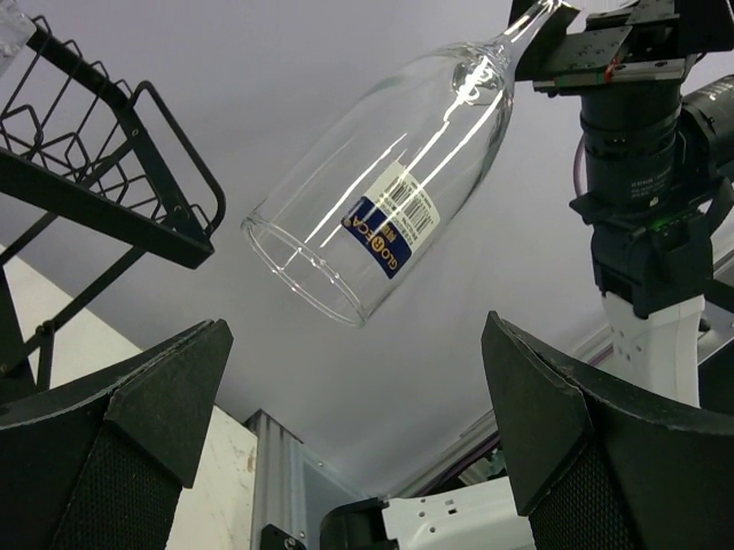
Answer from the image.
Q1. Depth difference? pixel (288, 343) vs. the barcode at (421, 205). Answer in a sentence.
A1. My estimate is 21.0 inches.

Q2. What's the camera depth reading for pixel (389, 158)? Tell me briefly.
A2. 5.3 inches, roughly.

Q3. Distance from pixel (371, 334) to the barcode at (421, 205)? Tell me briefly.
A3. approx 22.2 inches

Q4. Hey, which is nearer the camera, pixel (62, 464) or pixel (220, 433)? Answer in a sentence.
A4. Pixel (62, 464) is the nearer one.

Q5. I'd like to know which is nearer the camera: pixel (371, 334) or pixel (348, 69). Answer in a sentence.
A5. Pretty sure it's pixel (348, 69).

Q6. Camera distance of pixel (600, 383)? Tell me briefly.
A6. 3.5 inches from the camera.

